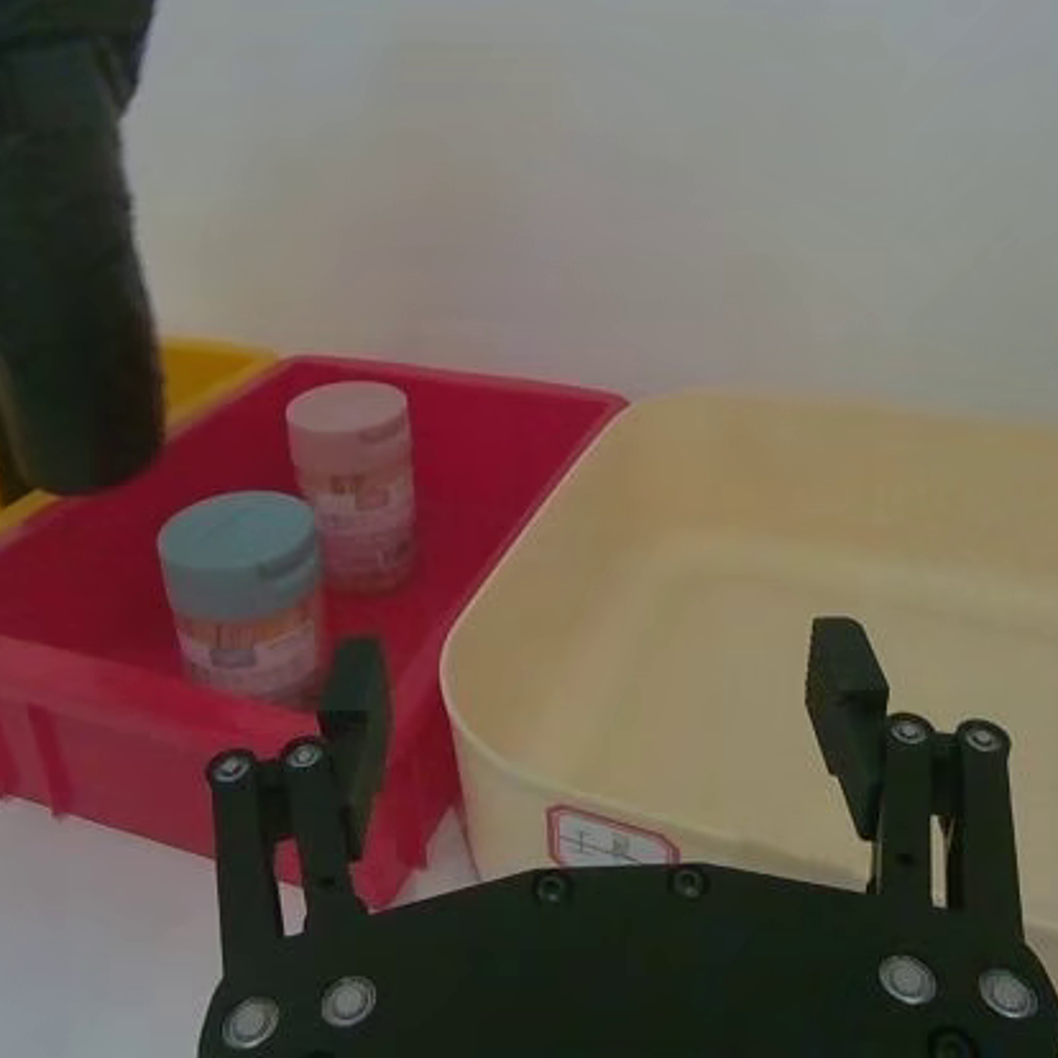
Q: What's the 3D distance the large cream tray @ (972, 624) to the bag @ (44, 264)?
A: Best guess: 0.354 m.
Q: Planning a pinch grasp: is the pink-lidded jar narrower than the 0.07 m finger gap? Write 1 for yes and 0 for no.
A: 1
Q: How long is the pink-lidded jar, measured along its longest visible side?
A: Around 0.086 m, longest side.
